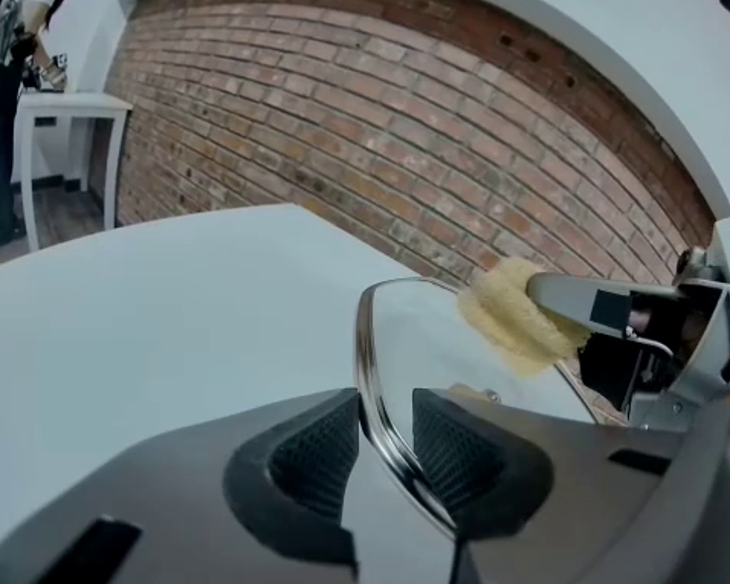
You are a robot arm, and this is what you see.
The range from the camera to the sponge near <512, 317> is 15.4 cm.
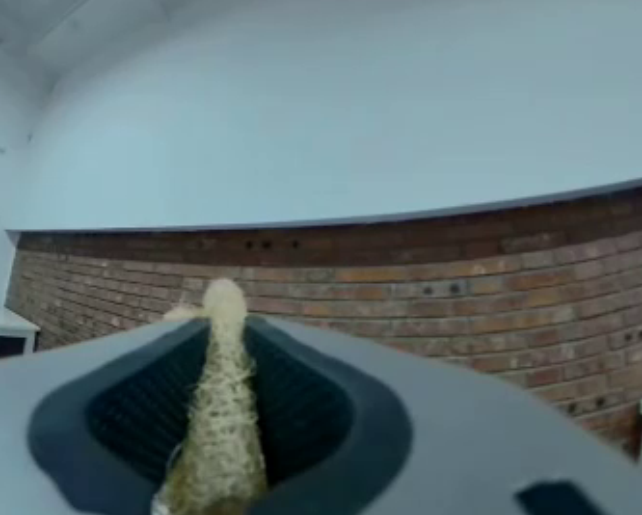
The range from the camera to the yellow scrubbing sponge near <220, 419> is 10.2 cm.
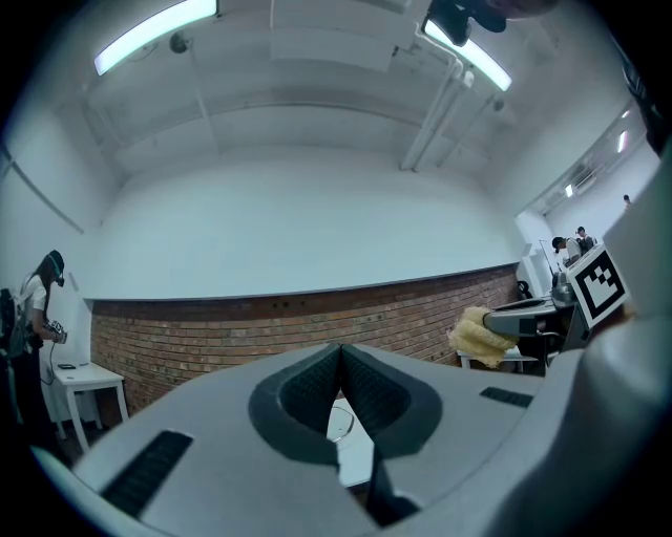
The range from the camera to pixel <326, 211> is 121.2 cm.
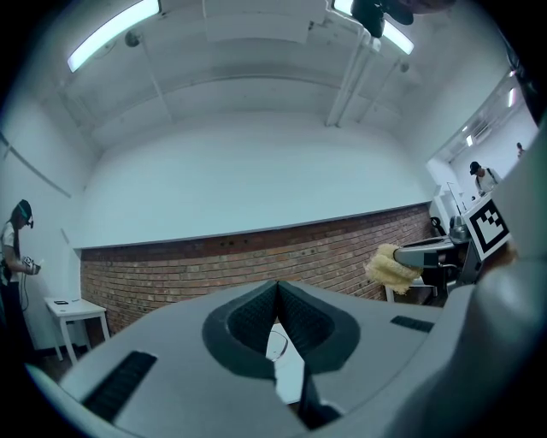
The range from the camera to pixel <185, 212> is 89.2 cm.
